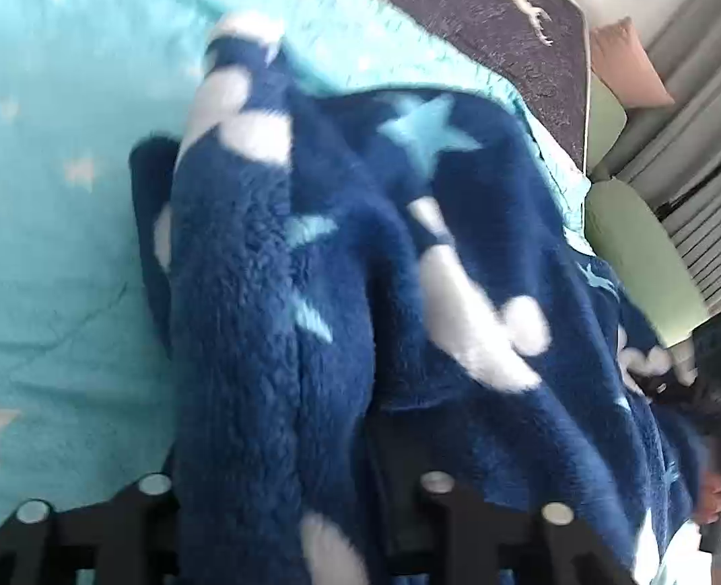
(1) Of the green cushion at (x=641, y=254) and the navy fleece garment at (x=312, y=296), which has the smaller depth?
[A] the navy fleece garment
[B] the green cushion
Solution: A
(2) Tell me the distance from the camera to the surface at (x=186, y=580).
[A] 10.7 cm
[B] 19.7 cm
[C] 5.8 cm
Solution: C
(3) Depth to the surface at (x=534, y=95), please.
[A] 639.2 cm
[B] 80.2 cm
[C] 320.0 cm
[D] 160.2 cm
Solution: B
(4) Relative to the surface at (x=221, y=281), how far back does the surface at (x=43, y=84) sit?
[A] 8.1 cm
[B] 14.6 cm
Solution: A
